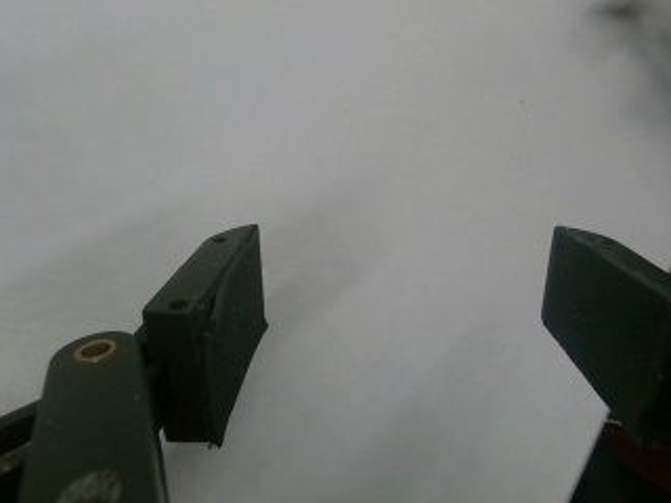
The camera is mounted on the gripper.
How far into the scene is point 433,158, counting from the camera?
Approximately 18.8 cm

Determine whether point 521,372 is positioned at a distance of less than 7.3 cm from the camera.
No

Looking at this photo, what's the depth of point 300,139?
Approximately 16.8 cm

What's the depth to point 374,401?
Approximately 14.3 cm

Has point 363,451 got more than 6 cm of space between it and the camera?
Yes

